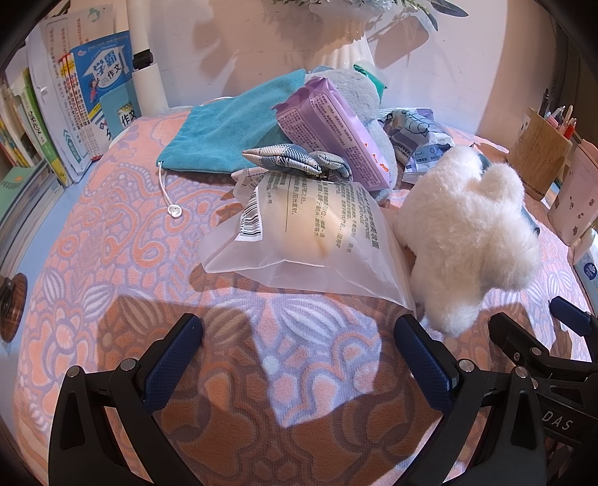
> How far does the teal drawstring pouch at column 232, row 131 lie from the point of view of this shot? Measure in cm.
Approximately 16.5 cm.
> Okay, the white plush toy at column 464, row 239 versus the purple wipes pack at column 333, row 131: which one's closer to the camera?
The white plush toy.
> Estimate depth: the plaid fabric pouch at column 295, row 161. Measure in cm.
Approximately 9.2 cm.
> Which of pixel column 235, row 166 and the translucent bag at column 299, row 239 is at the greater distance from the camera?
Pixel column 235, row 166.
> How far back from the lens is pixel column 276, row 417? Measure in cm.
Approximately 8.0 cm.
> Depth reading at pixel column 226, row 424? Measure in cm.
Approximately 7.6 cm.
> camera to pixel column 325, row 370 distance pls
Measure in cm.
Approximately 9.4 cm.
